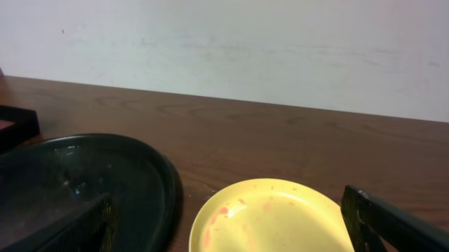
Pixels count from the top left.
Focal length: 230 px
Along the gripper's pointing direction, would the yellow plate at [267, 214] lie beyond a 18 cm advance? nope
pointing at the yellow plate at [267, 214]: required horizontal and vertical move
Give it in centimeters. Jog 5.7 cm to the right and 15.6 cm down.
